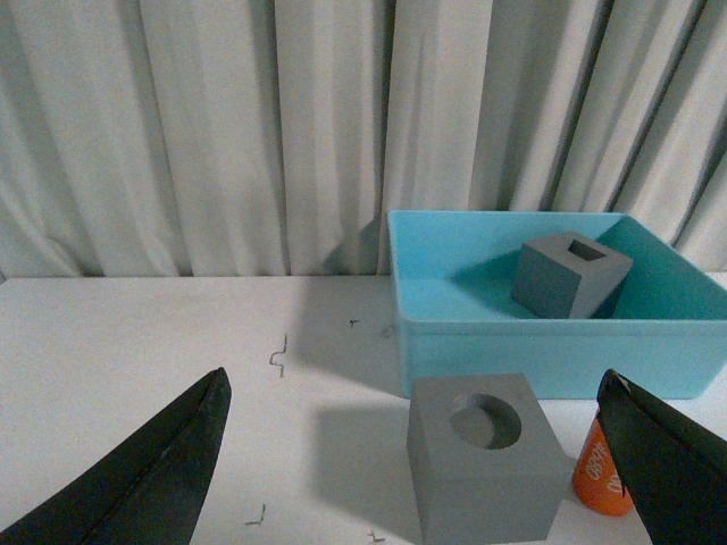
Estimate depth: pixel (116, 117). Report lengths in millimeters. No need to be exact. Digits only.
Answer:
501
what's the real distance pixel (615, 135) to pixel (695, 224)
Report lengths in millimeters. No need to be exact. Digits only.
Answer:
203
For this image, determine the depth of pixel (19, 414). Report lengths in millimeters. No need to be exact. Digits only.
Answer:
423
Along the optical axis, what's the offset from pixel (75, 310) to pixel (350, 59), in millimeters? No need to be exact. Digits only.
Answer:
-85
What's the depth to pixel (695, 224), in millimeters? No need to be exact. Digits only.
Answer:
618
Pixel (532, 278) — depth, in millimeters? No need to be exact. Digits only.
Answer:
546
